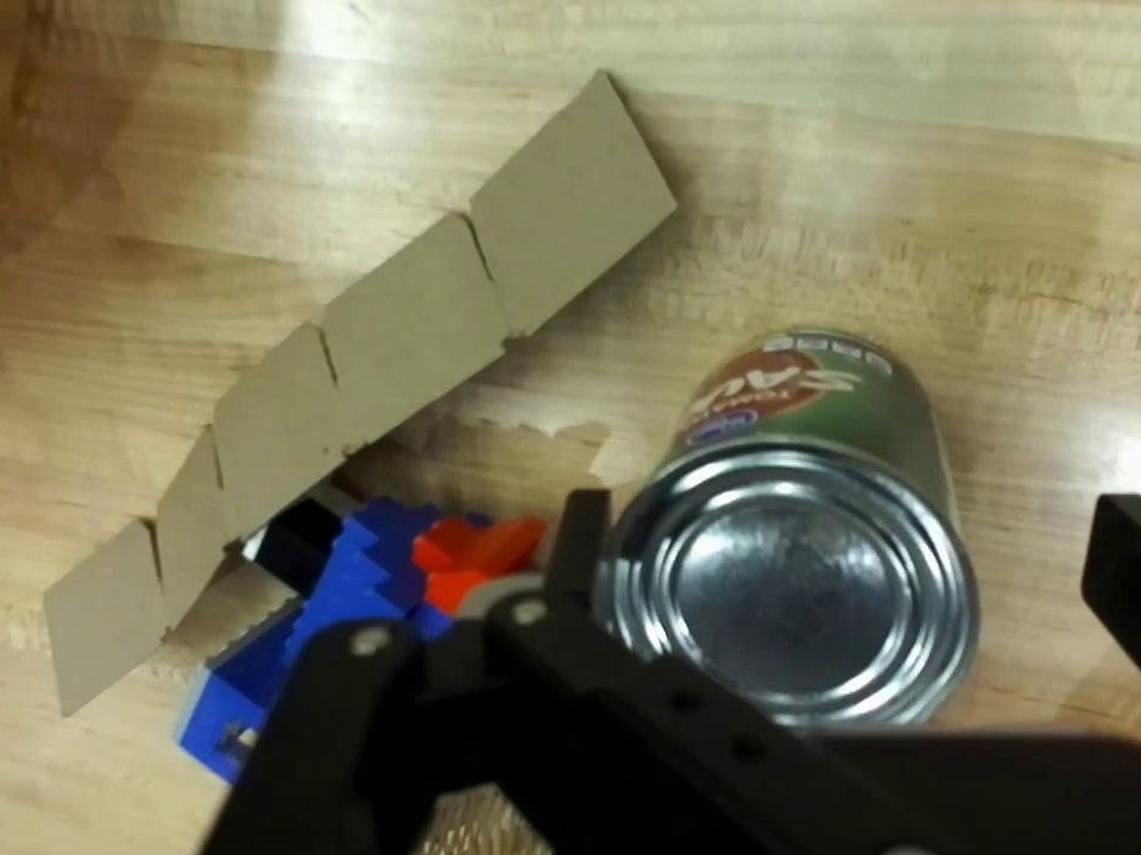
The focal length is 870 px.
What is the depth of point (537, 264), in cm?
20.3
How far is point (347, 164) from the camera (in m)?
0.223
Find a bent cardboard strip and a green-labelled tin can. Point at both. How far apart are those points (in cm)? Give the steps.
Bent cardboard strip: pixel (577, 200), depth ≈ 19.9 cm
Green-labelled tin can: pixel (788, 577), depth ≈ 15.5 cm
Difference across the image ≈ 9.0 cm
Depth difference = 19.9 − 15.5 = 4.4 cm
Total distance = √(difference across the image² + depth difference²) = √(9.0² + 4.4²) = 10.0 cm
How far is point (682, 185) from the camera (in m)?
0.207
